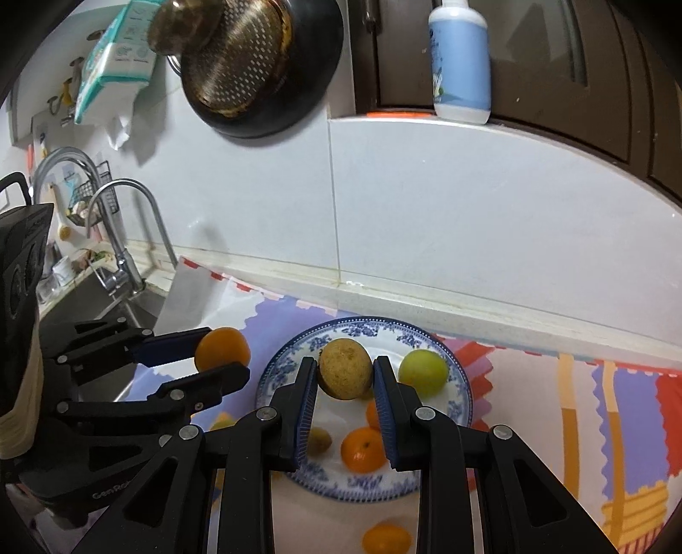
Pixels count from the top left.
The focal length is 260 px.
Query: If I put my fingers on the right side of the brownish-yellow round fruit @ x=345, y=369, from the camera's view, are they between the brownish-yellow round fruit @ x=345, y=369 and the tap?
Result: No
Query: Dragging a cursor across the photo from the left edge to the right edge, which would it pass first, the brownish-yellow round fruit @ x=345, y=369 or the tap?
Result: The tap
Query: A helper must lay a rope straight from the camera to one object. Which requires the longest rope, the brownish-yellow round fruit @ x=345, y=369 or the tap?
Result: The tap
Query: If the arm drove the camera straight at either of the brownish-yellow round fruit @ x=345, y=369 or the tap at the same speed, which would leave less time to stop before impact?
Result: The brownish-yellow round fruit
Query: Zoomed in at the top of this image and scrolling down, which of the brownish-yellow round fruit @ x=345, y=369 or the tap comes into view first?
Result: The tap
